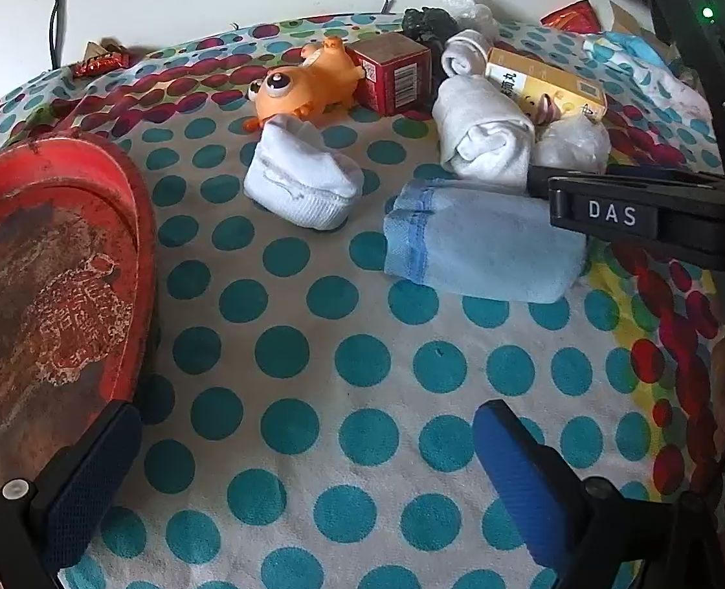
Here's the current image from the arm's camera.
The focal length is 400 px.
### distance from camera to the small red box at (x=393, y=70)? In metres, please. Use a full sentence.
Looking through the camera, the small red box at (x=393, y=70) is about 0.229 m away.

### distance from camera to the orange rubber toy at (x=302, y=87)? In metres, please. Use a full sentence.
Looking through the camera, the orange rubber toy at (x=302, y=87) is about 0.216 m away.

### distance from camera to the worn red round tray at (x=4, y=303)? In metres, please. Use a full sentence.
Looking through the camera, the worn red round tray at (x=4, y=303) is about 0.181 m away.

